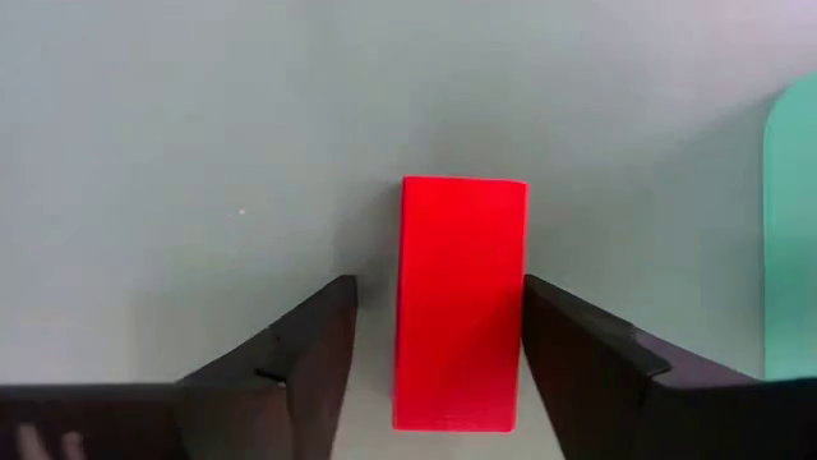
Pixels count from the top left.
The longest measurement of the red block is around 55 mm.
From the image, the width of the red block is estimated at 27 mm.
